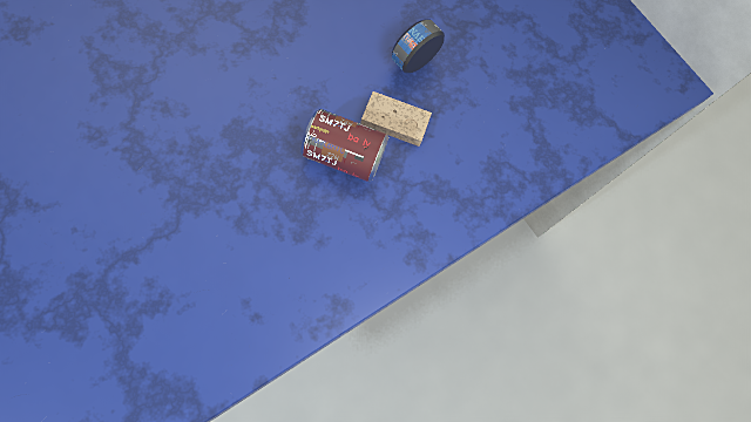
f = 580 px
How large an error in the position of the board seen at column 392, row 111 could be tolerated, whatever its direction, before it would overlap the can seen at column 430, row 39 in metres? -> 0.049 meters
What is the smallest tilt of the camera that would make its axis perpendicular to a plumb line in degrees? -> 69°
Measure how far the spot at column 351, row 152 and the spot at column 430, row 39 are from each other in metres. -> 0.220 meters
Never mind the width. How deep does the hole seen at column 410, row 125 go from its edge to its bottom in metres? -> 0.004 meters
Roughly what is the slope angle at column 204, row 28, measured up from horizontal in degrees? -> 0°
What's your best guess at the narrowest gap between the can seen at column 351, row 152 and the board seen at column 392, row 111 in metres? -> 0.026 meters
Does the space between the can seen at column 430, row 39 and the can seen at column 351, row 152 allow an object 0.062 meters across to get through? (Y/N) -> Y
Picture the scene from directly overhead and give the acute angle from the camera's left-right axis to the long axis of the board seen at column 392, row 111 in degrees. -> 19°
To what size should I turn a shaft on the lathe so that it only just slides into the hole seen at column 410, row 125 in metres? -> 0.022 meters
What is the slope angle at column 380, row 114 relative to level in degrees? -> 0°
